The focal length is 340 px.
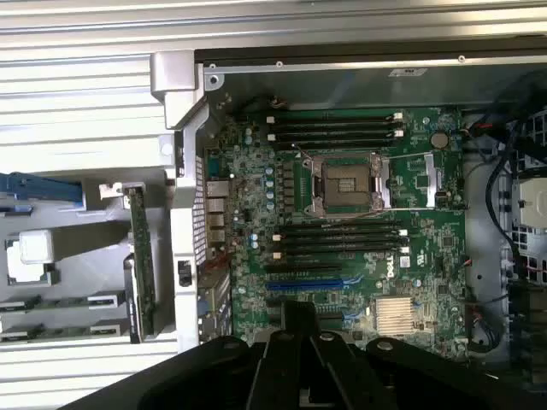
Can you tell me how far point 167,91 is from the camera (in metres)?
0.253

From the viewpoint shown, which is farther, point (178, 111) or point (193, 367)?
point (178, 111)

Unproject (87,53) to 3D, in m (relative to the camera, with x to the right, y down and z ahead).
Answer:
(-0.235, -0.198, 0.422)

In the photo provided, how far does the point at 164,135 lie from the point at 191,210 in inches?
2.61

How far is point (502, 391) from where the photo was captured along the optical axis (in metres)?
0.078

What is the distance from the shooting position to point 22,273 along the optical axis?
404 millimetres

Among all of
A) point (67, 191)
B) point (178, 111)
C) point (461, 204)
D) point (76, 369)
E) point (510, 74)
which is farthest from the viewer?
point (76, 369)

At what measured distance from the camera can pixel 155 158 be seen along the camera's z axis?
0.423 metres

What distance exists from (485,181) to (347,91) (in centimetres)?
20.9

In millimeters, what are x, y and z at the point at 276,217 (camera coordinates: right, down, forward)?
(4, 10, 402)

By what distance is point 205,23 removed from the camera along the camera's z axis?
41.5 cm

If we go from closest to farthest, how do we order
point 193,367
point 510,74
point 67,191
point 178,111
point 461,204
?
point 193,367 → point 178,111 → point 510,74 → point 67,191 → point 461,204

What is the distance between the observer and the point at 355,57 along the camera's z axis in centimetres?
25.3

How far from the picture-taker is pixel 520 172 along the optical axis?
0.375 metres

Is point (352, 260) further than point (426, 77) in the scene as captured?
Yes

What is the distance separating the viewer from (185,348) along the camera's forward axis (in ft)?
0.828

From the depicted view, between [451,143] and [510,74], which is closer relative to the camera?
[510,74]

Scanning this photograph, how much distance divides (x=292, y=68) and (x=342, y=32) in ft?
0.667

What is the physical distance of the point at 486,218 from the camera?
401 mm

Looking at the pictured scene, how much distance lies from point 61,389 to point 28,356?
0.061 metres

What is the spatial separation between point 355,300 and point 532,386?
205 millimetres

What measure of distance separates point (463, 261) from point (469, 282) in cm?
2.7

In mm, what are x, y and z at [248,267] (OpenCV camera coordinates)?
(-30, 71, 404)
